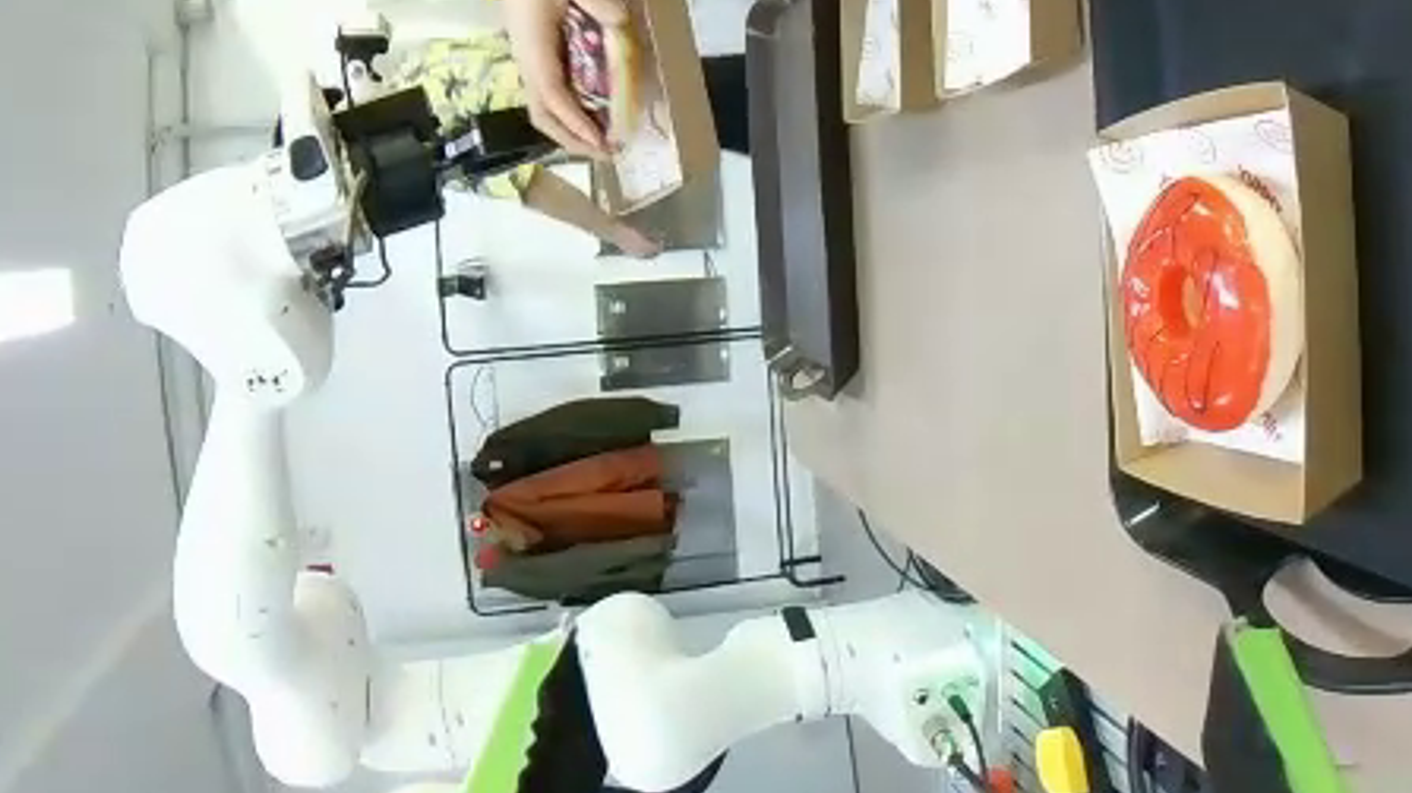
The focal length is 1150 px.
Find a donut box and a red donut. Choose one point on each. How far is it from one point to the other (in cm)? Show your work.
Donut box: at (1261, 140), depth ~ 37.3 cm
Red donut: at (1211, 266), depth ~ 39.4 cm
Gap across the image ~ 4.4 cm
Depth gap = 39.4 - 37.3 = 2.1 cm
Straight-line distance = sqrt(gap across the image**2 + depth gap**2) = sqrt(4.4**2 + 2.1**2) = 4.9 cm
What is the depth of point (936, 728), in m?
1.097
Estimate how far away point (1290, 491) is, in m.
0.364
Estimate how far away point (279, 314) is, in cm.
63.7
